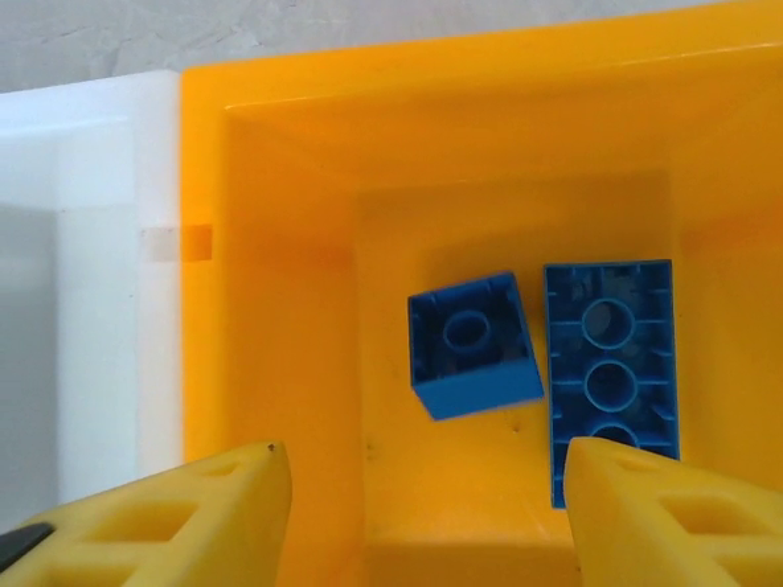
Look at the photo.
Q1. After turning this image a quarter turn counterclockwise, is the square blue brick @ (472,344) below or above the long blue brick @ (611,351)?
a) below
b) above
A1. a

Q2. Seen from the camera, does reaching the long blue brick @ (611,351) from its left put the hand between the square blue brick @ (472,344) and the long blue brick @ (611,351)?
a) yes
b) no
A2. a

